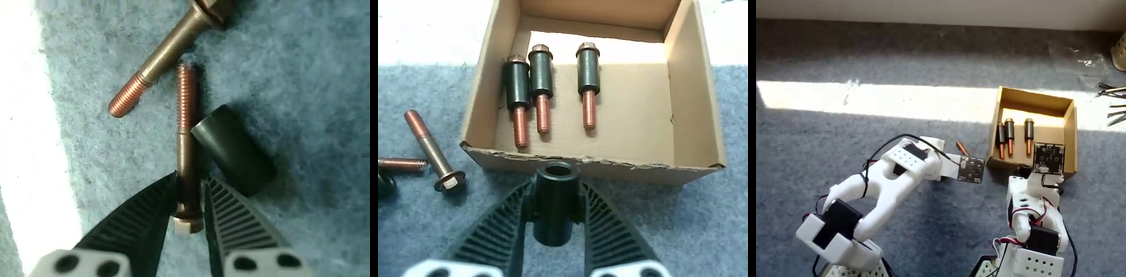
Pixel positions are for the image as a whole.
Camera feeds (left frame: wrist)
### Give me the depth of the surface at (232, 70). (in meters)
Looks like 0.107 m.

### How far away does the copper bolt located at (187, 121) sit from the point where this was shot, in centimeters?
Looks like 11.4 cm.

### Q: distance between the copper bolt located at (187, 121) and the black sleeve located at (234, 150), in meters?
0.026 m or so.

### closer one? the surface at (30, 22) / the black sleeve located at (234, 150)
The black sleeve located at (234, 150), I think.

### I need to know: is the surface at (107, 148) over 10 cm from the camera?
Yes

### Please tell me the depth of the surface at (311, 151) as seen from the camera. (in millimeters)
101 mm.

